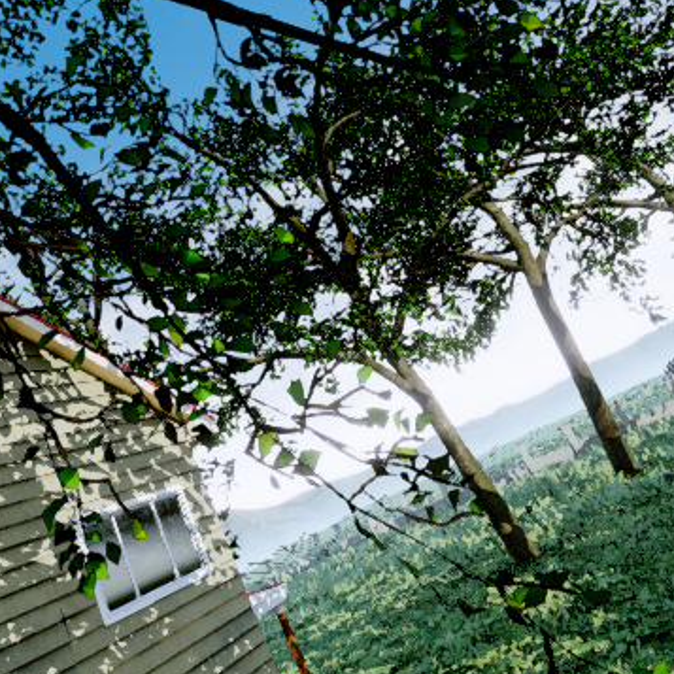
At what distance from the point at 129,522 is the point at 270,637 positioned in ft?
69.3

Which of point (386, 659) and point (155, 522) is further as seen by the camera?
point (386, 659)

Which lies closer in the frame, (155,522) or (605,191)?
(155,522)

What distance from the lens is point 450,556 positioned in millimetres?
26103

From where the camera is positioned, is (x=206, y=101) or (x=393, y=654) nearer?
(x=206, y=101)

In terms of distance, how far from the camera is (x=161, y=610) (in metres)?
8.21

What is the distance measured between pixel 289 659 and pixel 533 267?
61.0 ft

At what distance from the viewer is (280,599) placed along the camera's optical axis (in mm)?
12823

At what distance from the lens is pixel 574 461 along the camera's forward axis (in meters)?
36.8

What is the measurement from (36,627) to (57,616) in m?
0.28

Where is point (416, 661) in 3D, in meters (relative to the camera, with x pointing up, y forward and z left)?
(-7.65, 15.05, -1.76)

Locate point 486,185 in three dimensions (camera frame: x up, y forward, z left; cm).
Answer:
(518, 2077, -491)

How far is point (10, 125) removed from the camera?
165 centimetres

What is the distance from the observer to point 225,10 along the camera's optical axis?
2.36 meters

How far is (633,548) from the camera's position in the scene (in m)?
16.7

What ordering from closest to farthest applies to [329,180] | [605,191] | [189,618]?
[189,618] → [329,180] → [605,191]

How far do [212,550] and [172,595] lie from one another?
106 cm

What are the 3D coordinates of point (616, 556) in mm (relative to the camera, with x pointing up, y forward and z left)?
(-5529, 16560, -7002)

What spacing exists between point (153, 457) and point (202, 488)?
40.2 inches

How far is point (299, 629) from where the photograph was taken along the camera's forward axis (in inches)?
1023

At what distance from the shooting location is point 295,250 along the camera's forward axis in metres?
24.4

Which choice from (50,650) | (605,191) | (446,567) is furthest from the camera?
(605,191)

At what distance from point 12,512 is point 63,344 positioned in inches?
98.5
